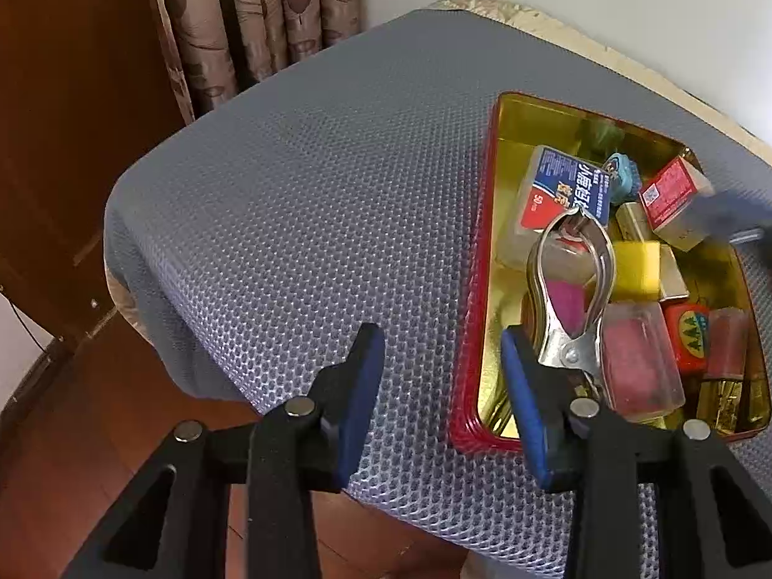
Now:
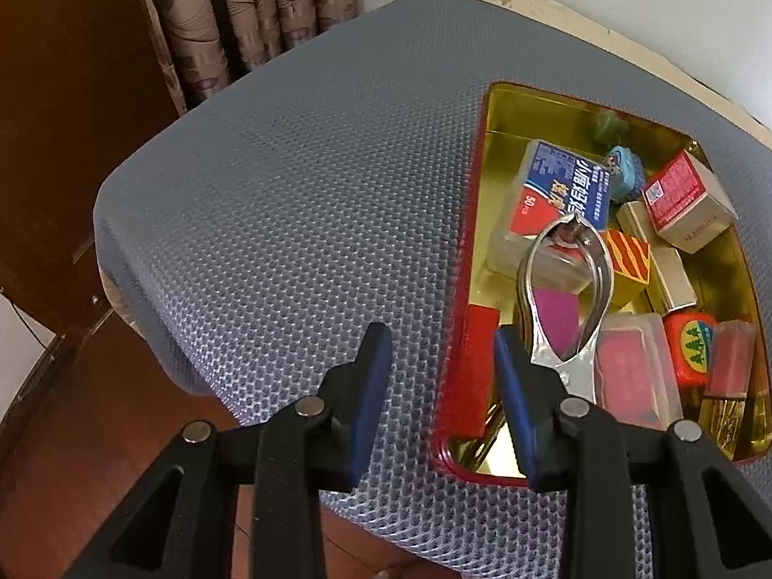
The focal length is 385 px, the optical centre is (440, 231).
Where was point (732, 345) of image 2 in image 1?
[727, 332]
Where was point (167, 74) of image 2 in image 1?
[175, 80]
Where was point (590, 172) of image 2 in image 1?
[591, 175]
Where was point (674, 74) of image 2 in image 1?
[667, 88]
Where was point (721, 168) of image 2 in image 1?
[713, 173]
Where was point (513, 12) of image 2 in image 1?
[515, 28]
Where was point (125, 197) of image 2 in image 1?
[143, 191]
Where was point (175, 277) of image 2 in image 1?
[196, 267]
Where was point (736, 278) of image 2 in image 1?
[729, 275]
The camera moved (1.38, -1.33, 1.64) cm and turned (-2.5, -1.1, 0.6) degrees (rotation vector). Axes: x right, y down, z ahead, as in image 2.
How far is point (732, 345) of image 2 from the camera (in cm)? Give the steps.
In image 1: (727, 332)
Lens distortion: too large to triangulate
Depth by eye ≈ 15.9 cm
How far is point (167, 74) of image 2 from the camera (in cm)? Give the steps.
In image 1: (175, 80)
Lens distortion: too large to triangulate
Depth by eye ≈ 48.4 cm
